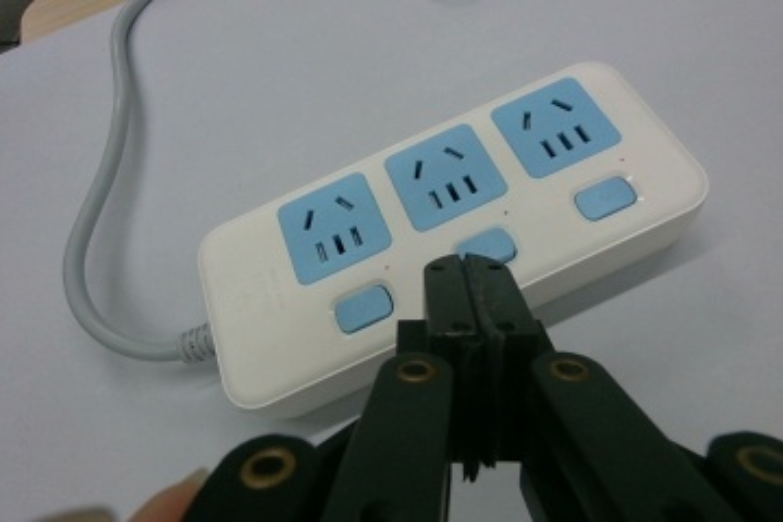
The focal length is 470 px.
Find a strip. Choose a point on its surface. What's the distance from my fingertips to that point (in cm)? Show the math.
Where the fingertips would meet: pixel (464, 292), depth ≈ 11.4 cm
Strip: pixel (570, 233), depth ≈ 14.7 cm
Forward = object depth − fingertip depth = 14.7 − 11.4 = 3.3 cm
Right of the fingertips ≈ 3.6 cm
Down from the fingertips ≈ -1.6 cm
Straight-line distance = √(forward² + right² + down²) = √(3.3² + 3.6² + (-1.6)²) = 5.1 cm
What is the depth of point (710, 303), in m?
0.160
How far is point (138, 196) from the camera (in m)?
0.224
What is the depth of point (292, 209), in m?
0.169
